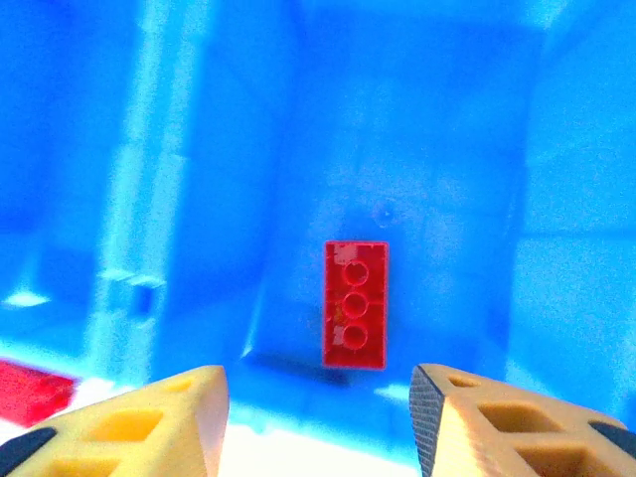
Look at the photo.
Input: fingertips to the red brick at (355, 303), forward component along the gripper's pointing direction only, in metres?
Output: about 0.096m
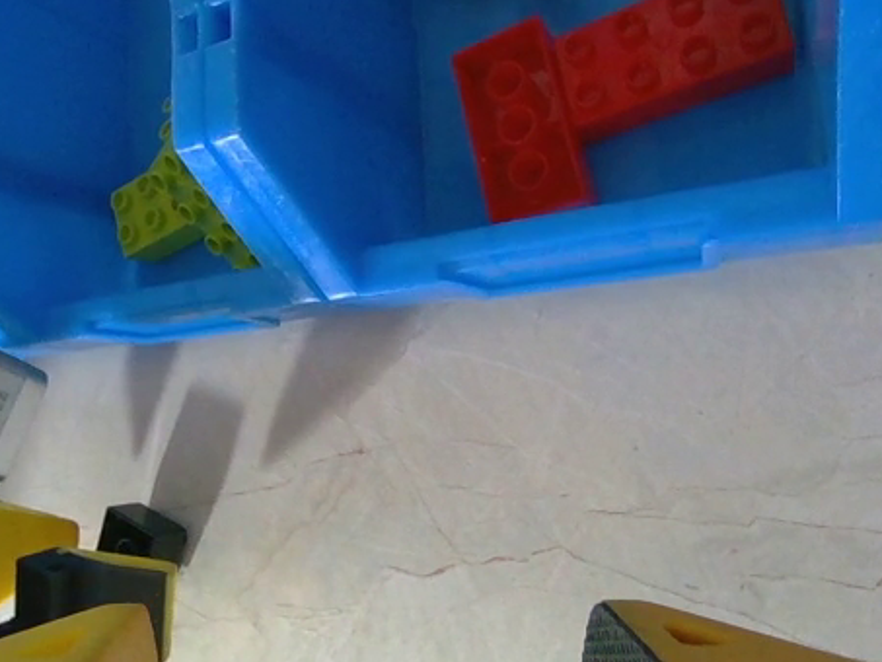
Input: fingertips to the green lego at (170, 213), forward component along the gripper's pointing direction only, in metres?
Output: about 0.251m
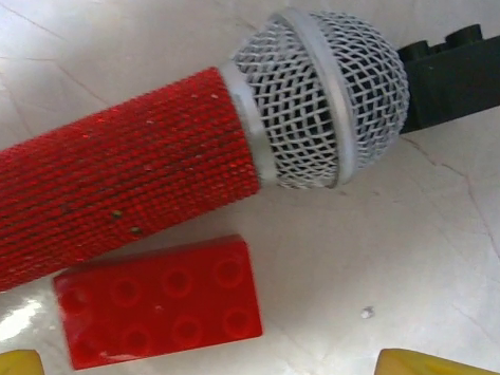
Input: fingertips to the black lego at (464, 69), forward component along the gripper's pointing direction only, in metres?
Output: about 0.053m
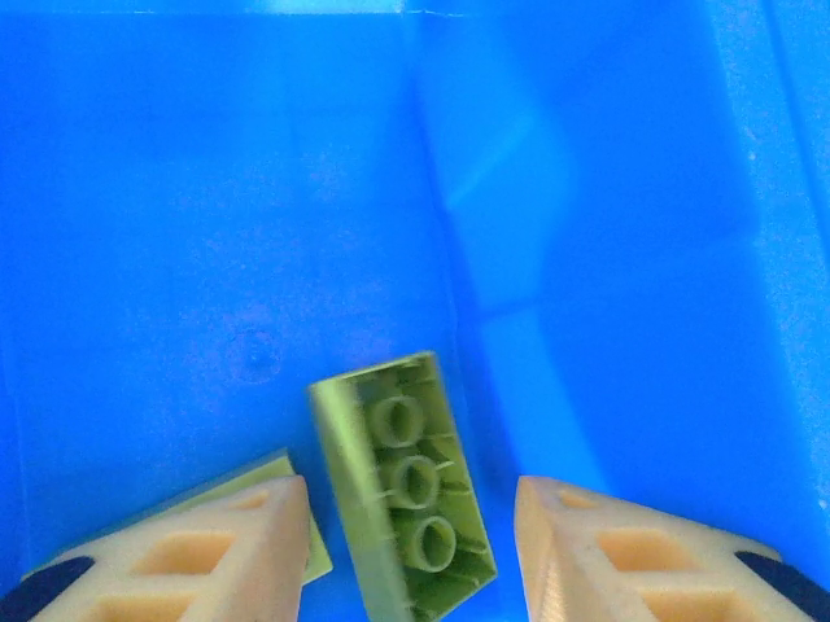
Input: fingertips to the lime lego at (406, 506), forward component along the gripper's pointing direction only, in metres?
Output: about 0.023m
